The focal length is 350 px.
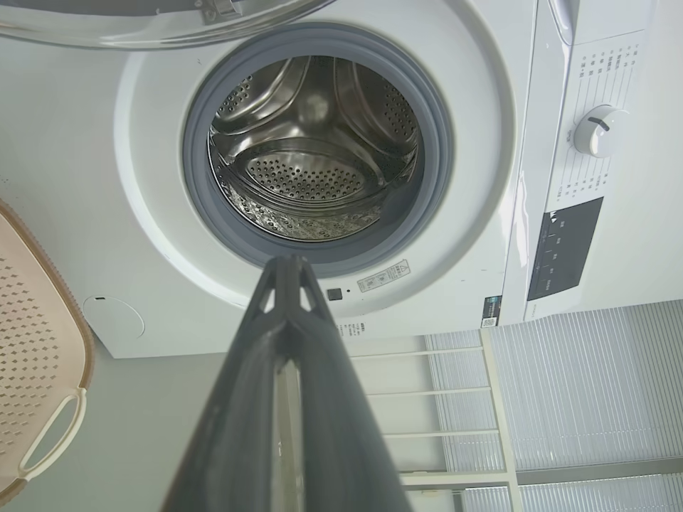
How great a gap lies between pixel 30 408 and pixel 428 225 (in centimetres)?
58.1

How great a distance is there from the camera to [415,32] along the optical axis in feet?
1.23

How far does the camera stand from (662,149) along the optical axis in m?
0.47

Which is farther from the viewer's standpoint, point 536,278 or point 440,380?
point 440,380

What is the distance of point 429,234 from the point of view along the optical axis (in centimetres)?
51.7

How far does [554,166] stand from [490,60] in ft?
0.52

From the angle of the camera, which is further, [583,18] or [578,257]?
[578,257]

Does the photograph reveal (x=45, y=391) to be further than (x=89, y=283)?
No

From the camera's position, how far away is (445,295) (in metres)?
0.56

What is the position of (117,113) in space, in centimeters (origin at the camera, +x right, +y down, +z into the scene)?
(-26.9, -17.3, 38.1)

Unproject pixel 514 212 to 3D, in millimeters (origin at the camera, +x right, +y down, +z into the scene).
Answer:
(223, -58, 486)

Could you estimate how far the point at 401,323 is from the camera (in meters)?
0.59

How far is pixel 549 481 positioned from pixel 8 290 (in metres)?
2.79

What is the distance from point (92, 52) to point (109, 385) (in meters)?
0.62

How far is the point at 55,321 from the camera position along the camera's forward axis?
1.397 ft

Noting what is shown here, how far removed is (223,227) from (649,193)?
0.60 m

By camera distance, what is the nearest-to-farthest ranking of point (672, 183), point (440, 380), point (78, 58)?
point (78, 58) → point (672, 183) → point (440, 380)

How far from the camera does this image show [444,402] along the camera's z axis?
238.7cm

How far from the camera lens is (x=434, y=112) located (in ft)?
1.39

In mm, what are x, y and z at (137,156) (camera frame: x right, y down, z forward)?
(-271, -133, 428)

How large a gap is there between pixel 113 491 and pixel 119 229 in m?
0.55

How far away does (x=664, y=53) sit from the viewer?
400 mm

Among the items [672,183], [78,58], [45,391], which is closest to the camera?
[78,58]
